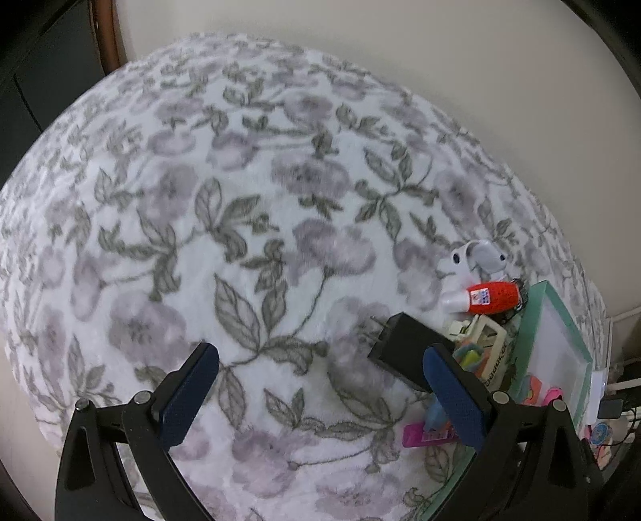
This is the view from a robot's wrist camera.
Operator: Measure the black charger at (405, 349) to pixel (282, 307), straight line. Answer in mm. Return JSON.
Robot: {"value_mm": 91}
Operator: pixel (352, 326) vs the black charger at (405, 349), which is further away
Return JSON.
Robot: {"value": "pixel (352, 326)"}
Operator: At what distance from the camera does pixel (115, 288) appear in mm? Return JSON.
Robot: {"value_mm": 153}
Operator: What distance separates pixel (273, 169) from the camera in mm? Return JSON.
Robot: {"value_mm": 211}
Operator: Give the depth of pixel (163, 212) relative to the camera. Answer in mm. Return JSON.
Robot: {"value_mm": 180}
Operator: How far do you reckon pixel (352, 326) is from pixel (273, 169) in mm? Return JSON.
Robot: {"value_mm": 155}
